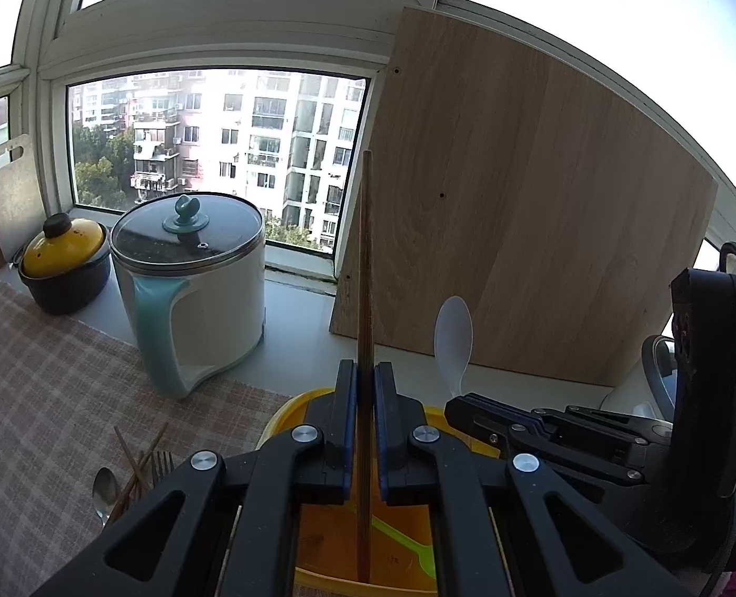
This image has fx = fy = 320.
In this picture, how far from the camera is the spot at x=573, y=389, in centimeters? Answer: 42.6
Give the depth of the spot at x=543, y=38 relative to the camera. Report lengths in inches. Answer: 11.0
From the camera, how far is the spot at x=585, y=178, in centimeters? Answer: 30.3
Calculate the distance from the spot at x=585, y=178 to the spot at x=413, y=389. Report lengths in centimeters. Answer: 33.3
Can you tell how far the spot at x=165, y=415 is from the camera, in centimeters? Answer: 26.8
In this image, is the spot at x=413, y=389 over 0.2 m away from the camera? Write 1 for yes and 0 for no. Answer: 1
